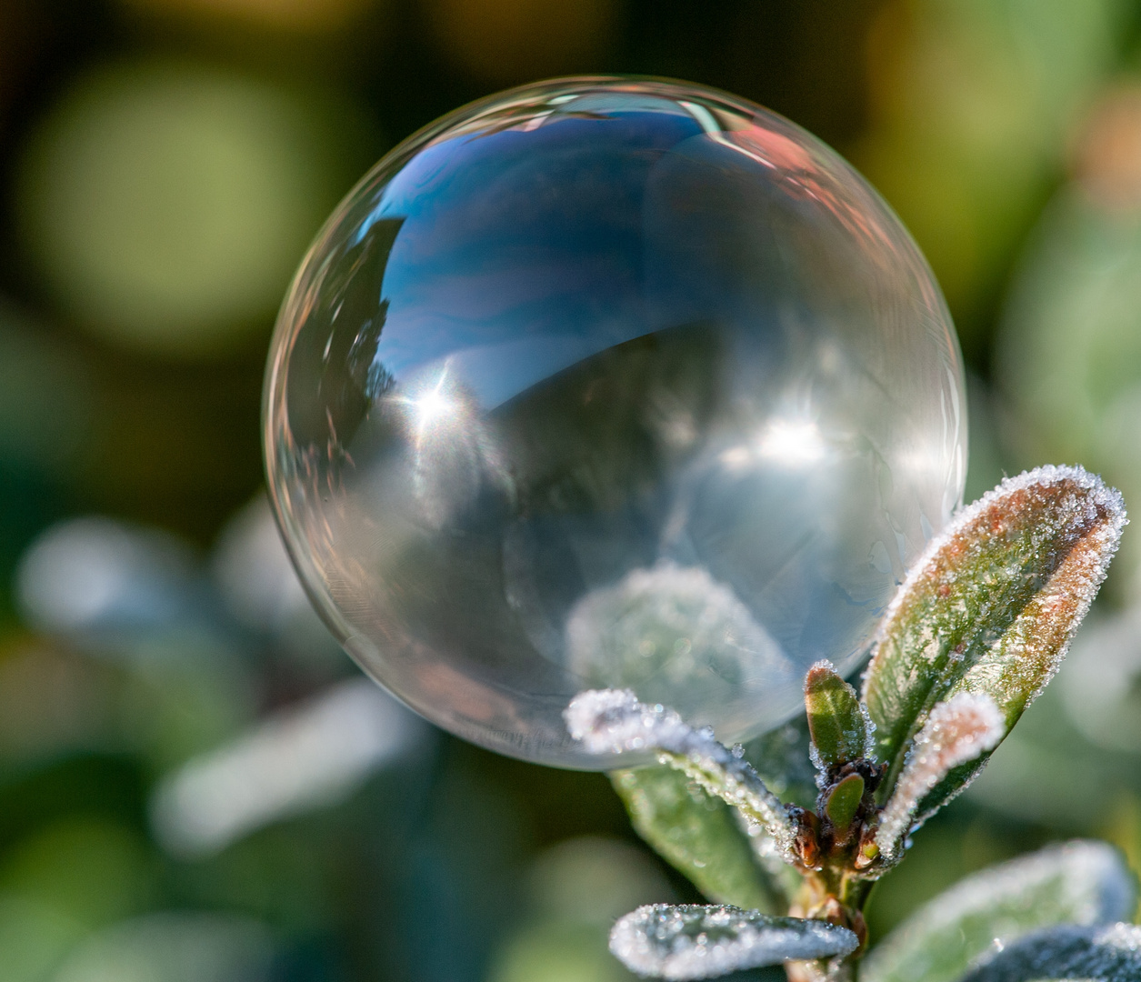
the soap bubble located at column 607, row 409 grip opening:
3 cm
